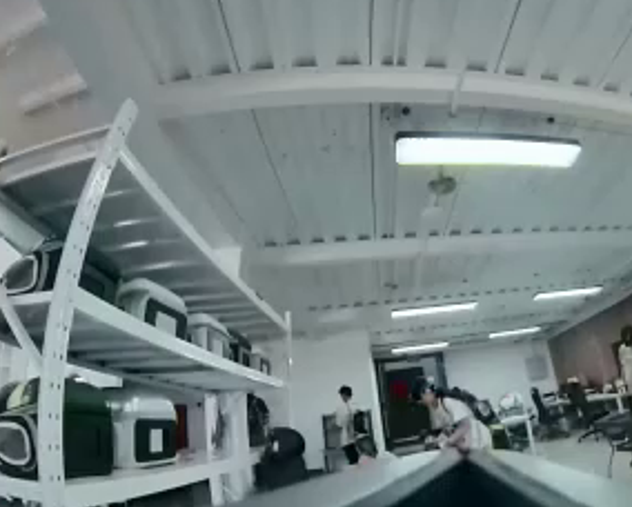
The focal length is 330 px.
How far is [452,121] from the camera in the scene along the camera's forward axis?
2.023 m

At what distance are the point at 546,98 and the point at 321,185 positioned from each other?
175.2cm

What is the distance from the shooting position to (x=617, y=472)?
204.1 cm

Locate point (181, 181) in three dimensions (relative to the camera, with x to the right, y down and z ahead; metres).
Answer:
(-0.950, -0.496, 2.492)

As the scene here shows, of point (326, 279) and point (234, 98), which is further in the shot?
point (326, 279)

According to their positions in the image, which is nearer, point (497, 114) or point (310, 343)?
point (497, 114)

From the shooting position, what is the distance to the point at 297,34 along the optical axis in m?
1.670

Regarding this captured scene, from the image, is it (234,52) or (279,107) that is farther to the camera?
(279,107)

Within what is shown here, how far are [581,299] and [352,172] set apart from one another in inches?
173.33

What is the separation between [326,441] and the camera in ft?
16.880

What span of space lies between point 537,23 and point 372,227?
2252 millimetres

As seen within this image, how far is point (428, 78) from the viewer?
5.418ft

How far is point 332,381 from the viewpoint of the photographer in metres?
5.572

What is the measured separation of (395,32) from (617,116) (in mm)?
1472

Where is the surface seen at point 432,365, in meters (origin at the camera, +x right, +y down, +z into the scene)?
(1.990, 2.048, 5.596)

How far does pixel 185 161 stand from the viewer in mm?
2435

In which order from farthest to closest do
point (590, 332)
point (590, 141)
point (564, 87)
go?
point (590, 332), point (590, 141), point (564, 87)

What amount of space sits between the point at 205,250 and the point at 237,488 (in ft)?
5.966

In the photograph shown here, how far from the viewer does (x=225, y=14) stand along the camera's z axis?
159.4 cm

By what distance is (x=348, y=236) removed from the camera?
3.432m

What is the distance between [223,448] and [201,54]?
2.457 meters

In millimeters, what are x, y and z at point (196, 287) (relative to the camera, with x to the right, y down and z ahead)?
(-622, 169, 1859)

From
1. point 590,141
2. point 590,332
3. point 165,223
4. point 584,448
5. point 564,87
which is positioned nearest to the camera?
point 165,223
